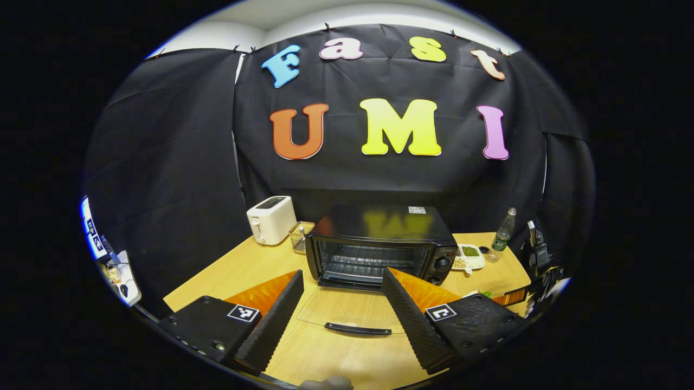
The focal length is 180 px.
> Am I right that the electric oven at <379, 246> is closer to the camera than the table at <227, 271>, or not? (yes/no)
Yes
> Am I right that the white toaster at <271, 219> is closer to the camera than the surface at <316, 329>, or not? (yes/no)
No
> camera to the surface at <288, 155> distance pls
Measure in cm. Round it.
74
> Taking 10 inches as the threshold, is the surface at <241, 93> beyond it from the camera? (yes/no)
Yes
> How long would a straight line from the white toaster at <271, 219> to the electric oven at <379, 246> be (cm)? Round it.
40
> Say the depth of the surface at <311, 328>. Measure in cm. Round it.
27
